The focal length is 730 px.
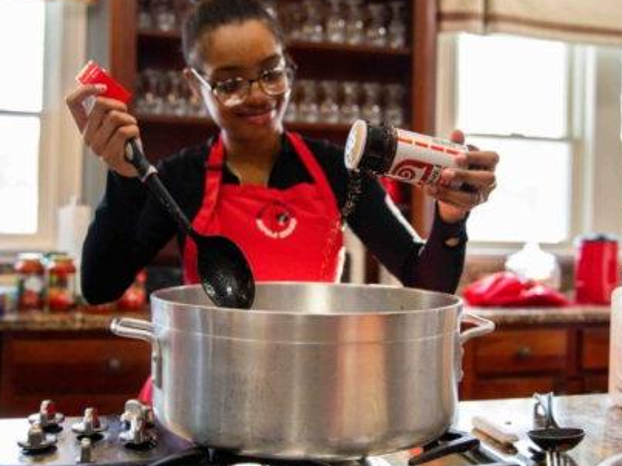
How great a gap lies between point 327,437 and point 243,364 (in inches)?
3.5

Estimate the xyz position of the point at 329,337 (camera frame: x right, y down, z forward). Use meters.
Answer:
(0.01, 0.08, 0.57)

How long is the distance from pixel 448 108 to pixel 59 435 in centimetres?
234

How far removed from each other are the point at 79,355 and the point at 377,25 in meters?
1.46

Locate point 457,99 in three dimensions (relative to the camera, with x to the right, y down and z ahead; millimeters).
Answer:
(582, -531, 2900)

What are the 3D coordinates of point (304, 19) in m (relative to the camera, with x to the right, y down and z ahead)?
(-0.02, -0.72, 2.45)

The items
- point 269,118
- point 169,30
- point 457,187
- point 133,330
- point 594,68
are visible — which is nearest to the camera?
point 133,330

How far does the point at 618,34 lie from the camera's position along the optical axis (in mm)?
2843

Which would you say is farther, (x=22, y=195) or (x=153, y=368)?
(x=22, y=195)

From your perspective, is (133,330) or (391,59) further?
(391,59)

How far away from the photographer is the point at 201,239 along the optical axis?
90cm

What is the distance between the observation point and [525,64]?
3035mm

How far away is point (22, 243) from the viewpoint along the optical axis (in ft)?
8.13

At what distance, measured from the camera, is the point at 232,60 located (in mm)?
1188

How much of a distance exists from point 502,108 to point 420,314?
258cm

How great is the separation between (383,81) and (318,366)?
7.33ft

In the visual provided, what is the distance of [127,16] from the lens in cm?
222

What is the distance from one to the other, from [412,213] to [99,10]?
1.28 meters

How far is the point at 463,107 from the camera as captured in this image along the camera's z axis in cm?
296

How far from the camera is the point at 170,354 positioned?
0.64 m

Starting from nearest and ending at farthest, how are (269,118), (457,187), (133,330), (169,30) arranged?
1. (133,330)
2. (457,187)
3. (269,118)
4. (169,30)

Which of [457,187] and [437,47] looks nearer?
[457,187]

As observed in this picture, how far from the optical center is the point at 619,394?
98 centimetres
